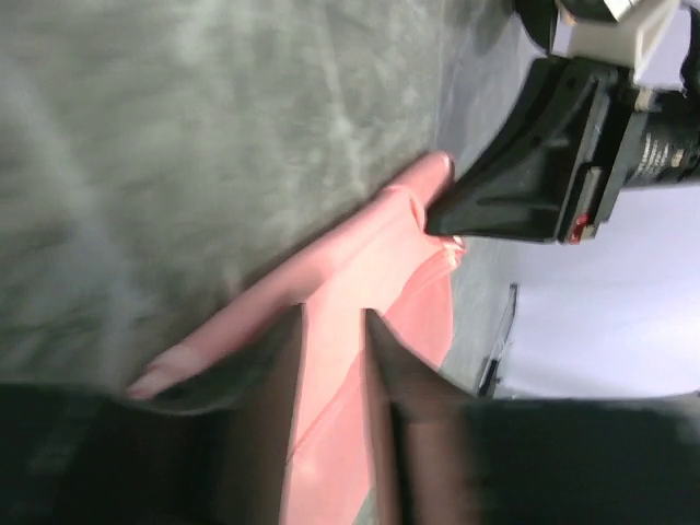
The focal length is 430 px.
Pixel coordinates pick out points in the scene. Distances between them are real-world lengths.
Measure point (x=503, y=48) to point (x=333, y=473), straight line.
~0.42 m

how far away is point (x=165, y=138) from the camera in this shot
~0.11 m

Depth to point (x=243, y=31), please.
~0.12 m

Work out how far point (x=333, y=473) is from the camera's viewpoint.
~0.20 m

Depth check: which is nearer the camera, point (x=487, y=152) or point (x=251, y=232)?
point (x=251, y=232)

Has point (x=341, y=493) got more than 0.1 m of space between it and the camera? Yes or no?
yes

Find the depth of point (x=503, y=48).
~0.43 m

